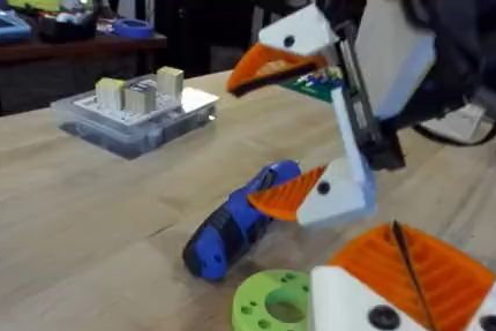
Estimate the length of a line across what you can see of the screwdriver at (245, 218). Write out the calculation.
True size ≈ 5.0 cm
Endpoints: (225, 200), (262, 235)
Apparent size = √((262 − 225)² + (235 − 200)²) = 51 px
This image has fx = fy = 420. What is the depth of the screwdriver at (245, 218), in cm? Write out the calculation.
Depth = focal length × true size / apparent size = 420 × 5.0 / 51 = 41.2 cm
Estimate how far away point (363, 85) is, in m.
0.280
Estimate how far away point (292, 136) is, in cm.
65.7
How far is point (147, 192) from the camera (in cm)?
47.0
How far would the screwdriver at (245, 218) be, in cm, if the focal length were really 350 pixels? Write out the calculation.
Depth = focal length × true size / apparent size = 350 × 5.0 / 51 = 34.3 cm
